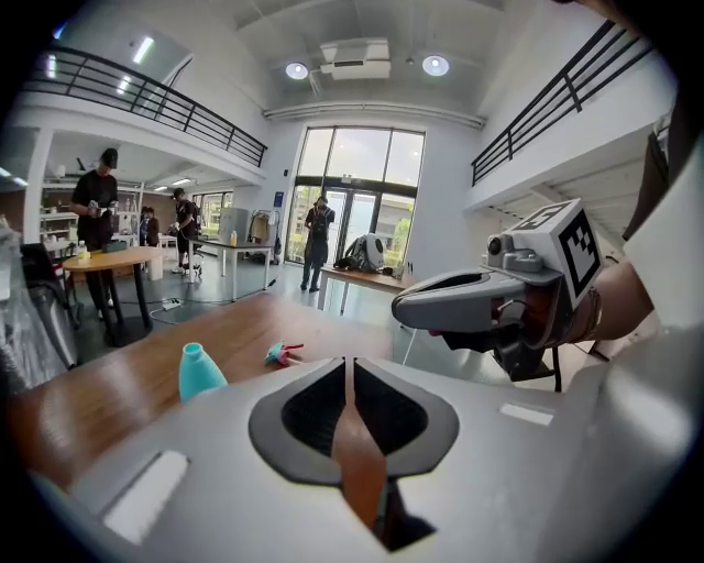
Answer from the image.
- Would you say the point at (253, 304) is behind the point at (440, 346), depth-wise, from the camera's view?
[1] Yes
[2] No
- 2
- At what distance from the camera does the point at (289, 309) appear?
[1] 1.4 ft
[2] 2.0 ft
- 2
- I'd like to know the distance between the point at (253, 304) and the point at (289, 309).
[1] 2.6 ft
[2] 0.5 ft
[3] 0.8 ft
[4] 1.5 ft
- 2
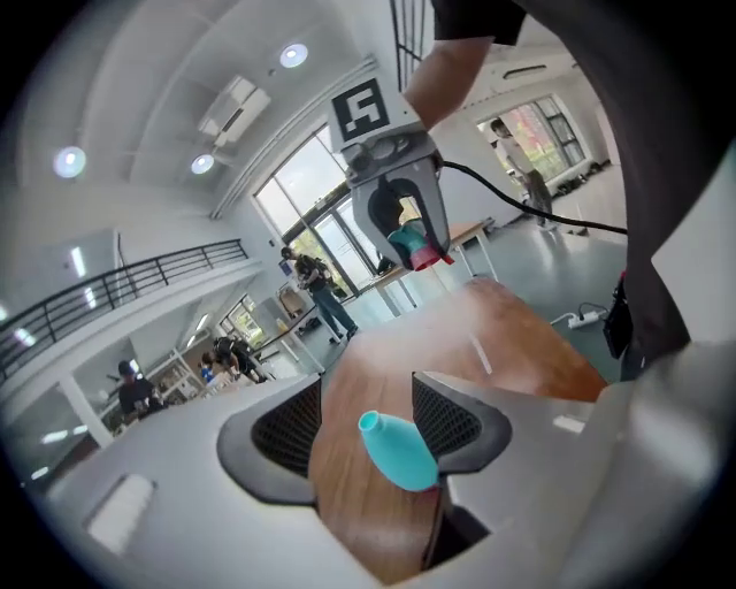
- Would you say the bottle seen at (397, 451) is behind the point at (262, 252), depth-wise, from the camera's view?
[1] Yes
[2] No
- 2
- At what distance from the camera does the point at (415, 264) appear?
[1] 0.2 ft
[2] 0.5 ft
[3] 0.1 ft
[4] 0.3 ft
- 2
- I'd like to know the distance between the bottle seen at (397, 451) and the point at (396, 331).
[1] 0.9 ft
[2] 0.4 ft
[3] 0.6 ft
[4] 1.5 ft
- 4
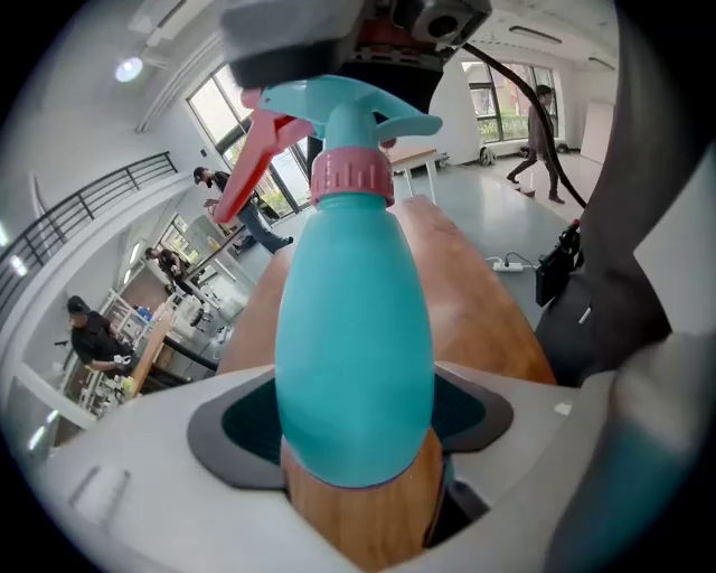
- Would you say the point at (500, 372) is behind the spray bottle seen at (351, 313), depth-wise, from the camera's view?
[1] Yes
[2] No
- 1
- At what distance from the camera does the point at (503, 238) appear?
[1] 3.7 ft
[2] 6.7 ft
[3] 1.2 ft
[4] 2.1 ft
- 1
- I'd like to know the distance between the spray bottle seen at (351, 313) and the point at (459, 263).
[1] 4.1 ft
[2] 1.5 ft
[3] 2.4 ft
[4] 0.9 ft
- 4
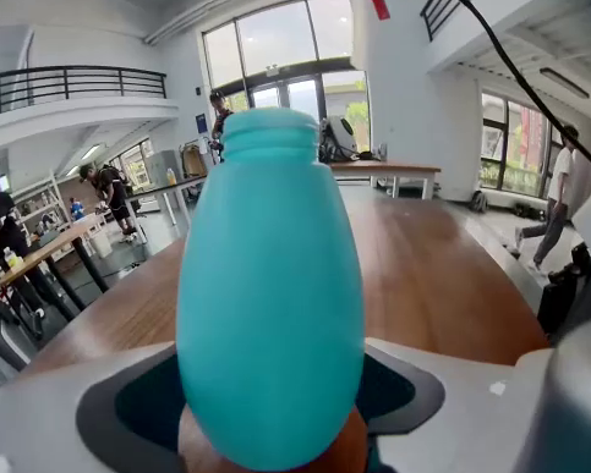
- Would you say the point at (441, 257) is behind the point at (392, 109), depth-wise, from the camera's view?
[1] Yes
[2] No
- 2
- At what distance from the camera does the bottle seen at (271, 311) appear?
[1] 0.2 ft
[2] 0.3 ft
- 1
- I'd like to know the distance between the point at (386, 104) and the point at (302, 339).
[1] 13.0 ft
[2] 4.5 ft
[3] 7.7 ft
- 1
